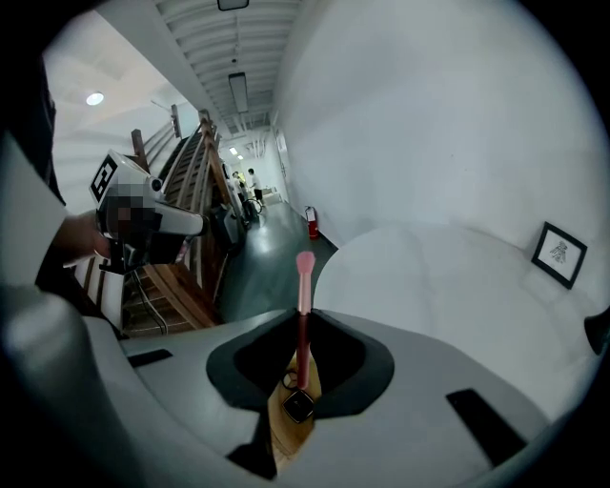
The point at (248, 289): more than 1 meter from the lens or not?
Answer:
yes
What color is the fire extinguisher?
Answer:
Red
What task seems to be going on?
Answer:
Someone seems to be handling a pink, brush-like stick with a gripper.
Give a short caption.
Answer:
Fisheye gripper view of a white hallway
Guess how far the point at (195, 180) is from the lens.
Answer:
1.31 meters
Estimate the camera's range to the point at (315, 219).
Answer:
1.97 meters
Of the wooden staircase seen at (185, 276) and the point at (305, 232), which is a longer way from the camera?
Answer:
the point at (305, 232)
